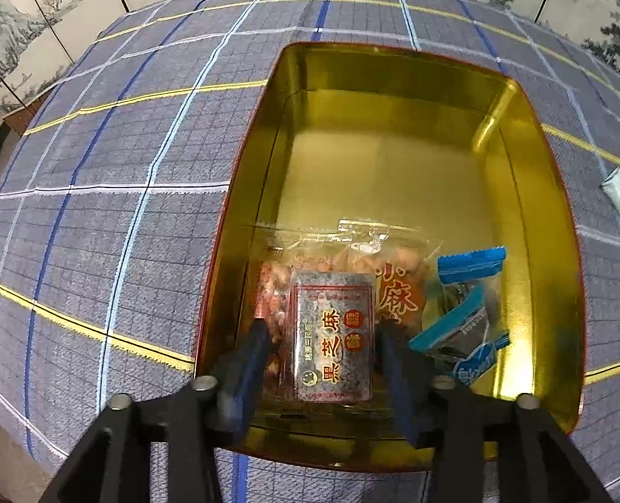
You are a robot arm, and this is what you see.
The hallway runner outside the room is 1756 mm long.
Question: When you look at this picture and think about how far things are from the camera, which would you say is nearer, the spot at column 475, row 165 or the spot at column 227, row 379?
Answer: spot at column 227, row 379

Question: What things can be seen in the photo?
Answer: Wrapped snacks, a shiny container, checked cloth, gripper fingers

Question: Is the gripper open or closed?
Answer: Open

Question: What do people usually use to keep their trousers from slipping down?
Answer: A belt

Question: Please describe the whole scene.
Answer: A shiny gold container with rounded corners sits on a blue-grey checked cloth. Several wrapped snacks, including a silver-grey packet and some blue wrappers, are gathered at its near end. Two dark gripper fingers reach in from the bottom of the view.

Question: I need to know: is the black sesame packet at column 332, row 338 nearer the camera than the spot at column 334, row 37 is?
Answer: Yep

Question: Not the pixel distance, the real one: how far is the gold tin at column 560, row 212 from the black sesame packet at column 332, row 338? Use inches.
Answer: 5.6

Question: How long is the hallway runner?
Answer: The hallway runner is 1756 mm long.

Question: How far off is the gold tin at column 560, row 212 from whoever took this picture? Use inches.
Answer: 4.7

